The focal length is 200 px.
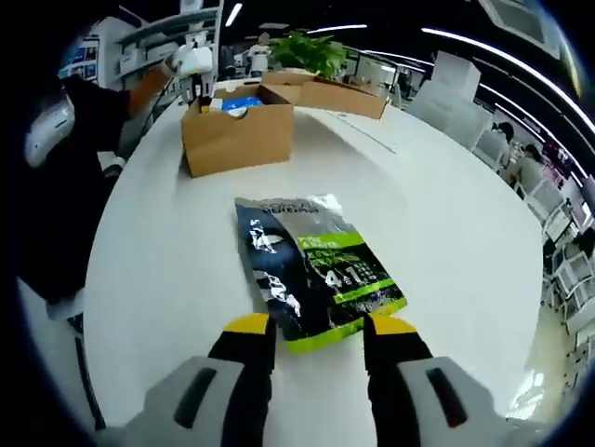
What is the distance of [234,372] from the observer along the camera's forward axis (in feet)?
0.177

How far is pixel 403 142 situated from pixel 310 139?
0.283 m

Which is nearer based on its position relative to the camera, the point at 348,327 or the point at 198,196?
the point at 348,327

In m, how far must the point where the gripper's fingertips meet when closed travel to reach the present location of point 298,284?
0.029

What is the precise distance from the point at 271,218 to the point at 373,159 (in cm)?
25.8

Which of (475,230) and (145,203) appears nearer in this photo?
(145,203)

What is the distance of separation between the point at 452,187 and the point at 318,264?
357 mm

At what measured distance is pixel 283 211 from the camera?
0.658ft

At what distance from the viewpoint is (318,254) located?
0.547 feet

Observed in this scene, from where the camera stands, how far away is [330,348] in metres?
0.127

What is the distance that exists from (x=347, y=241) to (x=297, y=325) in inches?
3.69

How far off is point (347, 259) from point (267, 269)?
0.226ft

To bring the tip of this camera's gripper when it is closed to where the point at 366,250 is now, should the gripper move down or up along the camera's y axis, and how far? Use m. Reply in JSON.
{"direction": "up", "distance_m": 0.033}

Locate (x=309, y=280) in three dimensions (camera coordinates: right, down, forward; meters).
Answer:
(-0.001, 0.041, 0.148)

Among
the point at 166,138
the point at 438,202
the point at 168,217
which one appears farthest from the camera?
the point at 166,138

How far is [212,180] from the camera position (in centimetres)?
25.7

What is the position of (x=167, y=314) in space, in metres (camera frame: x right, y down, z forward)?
(-0.123, 0.075, 0.124)

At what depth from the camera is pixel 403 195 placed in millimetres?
276

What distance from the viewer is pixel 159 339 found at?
0.348 ft

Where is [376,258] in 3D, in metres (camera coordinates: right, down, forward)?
(0.063, 0.030, 0.177)

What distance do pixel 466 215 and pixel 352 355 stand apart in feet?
1.000

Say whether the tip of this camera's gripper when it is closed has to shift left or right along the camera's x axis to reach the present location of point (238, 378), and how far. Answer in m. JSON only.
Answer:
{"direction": "left", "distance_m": 0.037}

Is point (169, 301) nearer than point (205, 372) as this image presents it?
No

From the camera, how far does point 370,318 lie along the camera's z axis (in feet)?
0.323

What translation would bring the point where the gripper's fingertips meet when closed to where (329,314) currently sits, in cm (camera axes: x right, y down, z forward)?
(0.2, 0.7, 0.3)

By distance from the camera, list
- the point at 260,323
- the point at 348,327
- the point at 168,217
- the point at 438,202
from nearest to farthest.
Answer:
the point at 260,323, the point at 348,327, the point at 168,217, the point at 438,202

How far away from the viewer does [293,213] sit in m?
0.202
